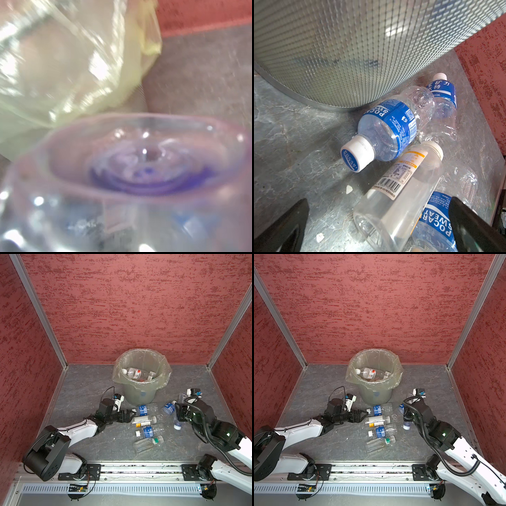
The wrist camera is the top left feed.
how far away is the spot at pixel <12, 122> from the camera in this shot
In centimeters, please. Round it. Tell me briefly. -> 21 cm.
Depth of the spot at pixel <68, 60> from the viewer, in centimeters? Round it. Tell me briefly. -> It's roughly 18 cm from the lens.
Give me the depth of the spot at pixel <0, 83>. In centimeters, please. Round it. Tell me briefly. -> Roughly 17 cm from the viewpoint.
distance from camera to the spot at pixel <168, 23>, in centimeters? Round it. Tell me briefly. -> It's 59 cm away.
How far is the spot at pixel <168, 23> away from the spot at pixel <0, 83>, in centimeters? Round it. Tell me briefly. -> Around 50 cm.
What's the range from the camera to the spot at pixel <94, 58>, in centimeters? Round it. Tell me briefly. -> Around 19 cm.
